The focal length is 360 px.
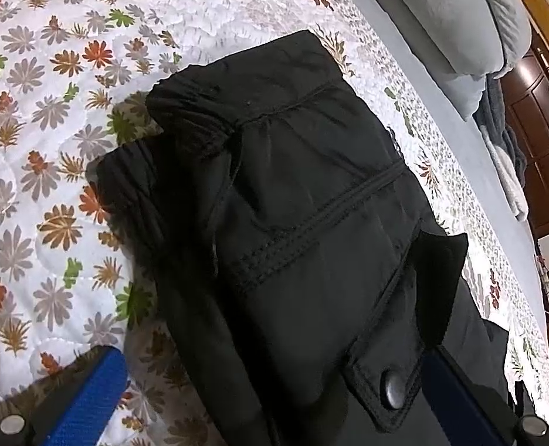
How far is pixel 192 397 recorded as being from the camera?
12.0 centimetres

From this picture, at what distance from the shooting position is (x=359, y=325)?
0.437ft

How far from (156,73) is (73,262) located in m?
0.101

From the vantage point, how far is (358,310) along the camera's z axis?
0.444 feet

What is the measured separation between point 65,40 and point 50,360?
0.127m

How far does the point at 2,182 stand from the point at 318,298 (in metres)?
0.116

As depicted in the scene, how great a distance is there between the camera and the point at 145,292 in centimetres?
12.0

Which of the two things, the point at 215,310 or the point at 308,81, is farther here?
the point at 308,81

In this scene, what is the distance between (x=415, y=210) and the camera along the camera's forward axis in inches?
8.22

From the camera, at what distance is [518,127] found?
1698 millimetres

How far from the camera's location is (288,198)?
121mm

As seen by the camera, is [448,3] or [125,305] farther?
[448,3]

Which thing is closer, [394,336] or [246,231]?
[246,231]

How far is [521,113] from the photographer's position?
1.664m

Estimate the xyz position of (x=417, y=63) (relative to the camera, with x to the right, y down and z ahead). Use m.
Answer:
(0.445, -0.510, 0.981)

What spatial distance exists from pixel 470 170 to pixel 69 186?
98.3 cm

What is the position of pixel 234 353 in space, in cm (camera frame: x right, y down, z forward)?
(-1.2, 4.0, 10.4)

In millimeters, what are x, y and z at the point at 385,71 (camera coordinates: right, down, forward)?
(210, -292, 618)

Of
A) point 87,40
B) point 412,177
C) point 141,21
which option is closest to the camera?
point 87,40

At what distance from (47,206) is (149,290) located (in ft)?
0.156

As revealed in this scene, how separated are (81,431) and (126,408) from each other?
1.34 inches

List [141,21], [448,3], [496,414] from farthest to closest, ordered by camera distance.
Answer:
[448,3] → [141,21] → [496,414]

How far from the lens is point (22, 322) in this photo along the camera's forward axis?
88 millimetres
